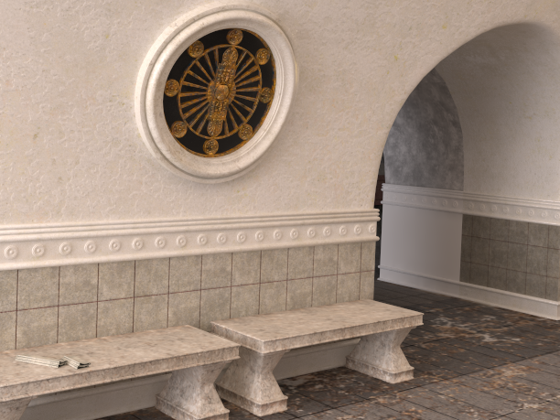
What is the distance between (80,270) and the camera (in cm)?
504

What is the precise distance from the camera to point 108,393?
17.2 ft

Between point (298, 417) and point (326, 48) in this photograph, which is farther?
point (326, 48)

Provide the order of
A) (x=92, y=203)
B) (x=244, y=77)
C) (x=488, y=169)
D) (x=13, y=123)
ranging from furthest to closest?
(x=488, y=169), (x=244, y=77), (x=92, y=203), (x=13, y=123)

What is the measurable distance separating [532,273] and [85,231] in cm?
525

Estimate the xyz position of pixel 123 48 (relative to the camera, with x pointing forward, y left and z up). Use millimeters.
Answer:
(4831, 927, 960)

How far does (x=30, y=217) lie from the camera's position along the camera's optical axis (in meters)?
4.82

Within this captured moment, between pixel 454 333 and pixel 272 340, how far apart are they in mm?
2948

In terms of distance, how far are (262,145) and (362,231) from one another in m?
1.32

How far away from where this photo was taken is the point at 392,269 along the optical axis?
10.1m

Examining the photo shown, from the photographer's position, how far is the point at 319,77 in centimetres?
581

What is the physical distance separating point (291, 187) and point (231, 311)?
100 cm

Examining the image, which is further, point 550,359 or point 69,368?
point 550,359

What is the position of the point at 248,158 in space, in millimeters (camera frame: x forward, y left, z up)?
(5583, 216, 354)

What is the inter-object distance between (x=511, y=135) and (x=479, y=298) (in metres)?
1.87

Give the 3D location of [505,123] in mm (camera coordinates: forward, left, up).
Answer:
(8606, -2433, 936)

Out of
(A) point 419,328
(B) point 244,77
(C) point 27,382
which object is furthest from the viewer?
(A) point 419,328

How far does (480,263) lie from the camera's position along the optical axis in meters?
9.08

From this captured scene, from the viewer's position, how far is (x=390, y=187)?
33.2ft

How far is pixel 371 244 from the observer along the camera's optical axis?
6.56 m

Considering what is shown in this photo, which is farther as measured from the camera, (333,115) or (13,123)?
(333,115)

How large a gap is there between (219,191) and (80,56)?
1388mm

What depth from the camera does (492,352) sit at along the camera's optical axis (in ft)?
22.9
